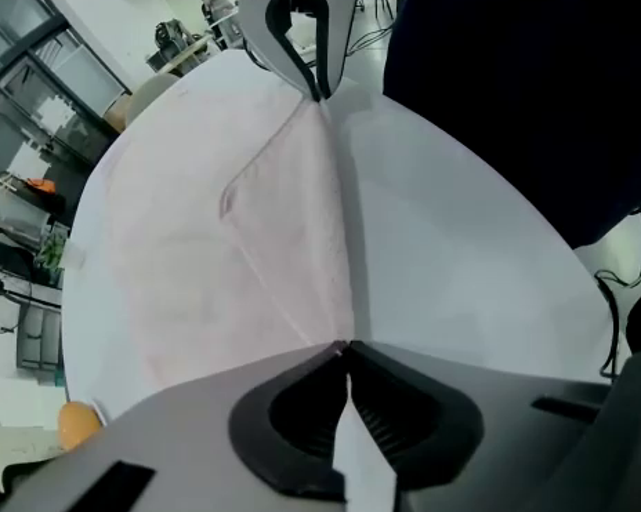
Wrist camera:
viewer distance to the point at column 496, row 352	4 inches
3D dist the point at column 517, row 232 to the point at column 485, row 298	2 inches
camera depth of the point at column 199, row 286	7 inches
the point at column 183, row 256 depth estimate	7 inches
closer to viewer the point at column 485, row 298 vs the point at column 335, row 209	the point at column 485, row 298
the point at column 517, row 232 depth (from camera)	4 inches
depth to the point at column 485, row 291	4 inches
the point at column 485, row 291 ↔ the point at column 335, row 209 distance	5 inches
